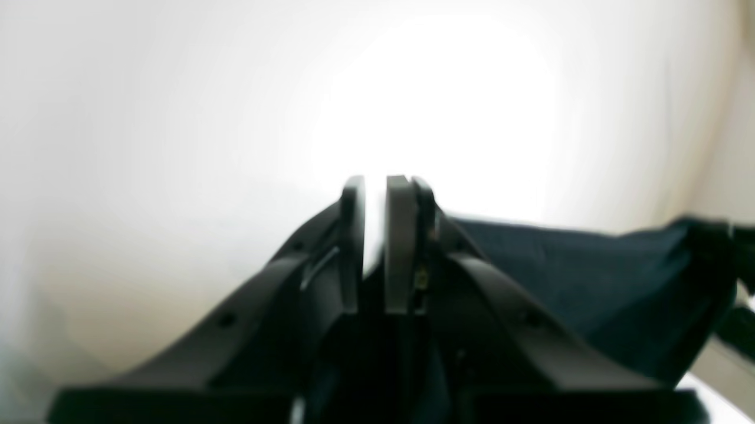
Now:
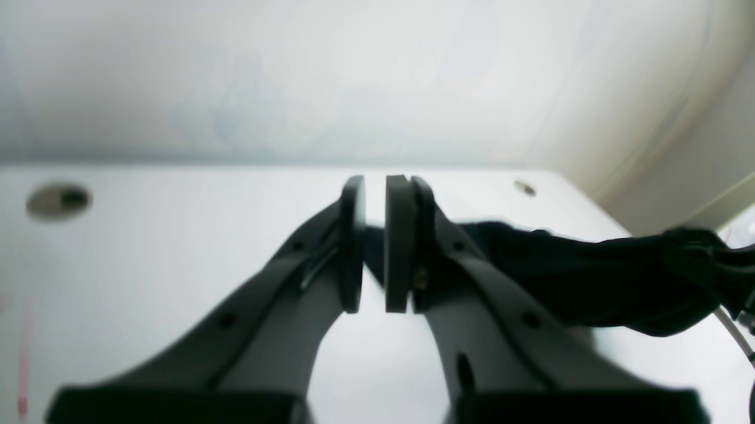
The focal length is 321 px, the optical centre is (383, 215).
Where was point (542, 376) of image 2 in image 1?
on the gripper
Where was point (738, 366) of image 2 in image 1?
out of view
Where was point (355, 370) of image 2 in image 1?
out of view
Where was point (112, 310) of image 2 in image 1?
out of view
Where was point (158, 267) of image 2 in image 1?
out of view
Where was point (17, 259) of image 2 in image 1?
out of view
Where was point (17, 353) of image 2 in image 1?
out of view
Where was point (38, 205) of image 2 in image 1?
out of view
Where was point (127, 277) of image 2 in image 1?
out of view
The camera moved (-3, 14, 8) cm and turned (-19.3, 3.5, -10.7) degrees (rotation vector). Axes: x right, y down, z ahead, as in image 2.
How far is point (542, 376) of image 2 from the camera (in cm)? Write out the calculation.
In image 1: it moves with the camera, so can't triangulate
Depth ≈ 5.1 cm
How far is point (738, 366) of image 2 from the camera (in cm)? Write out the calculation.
In image 1: out of view, so can't triangulate
Depth ≈ 49.0 cm
